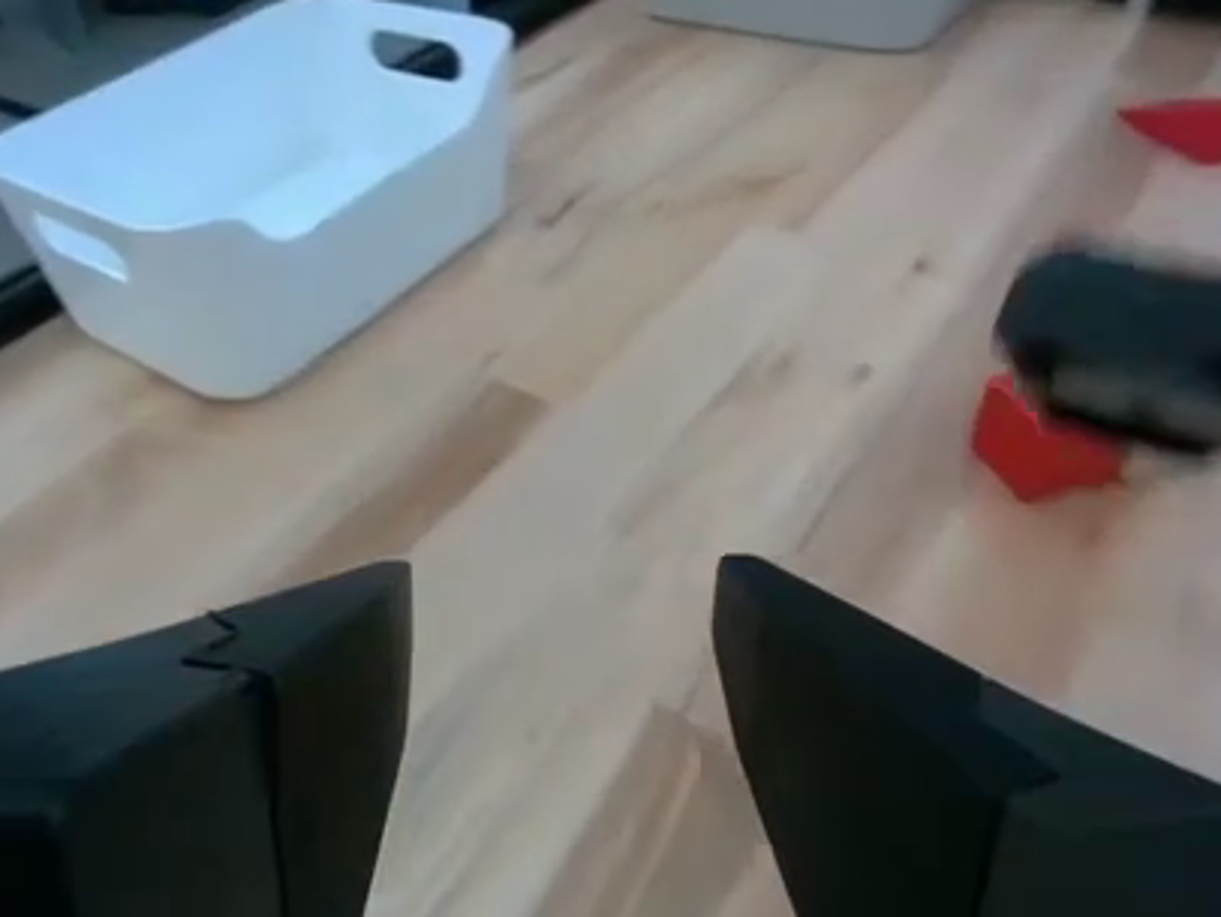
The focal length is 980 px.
[request] I need the width of the white bin seen at (242, 193). Answer in meters. Just the number.
[reply] 0.209
[request] Find the depth of the white bin seen at (242, 193). Answer in meters. Just the number.
[reply] 0.490
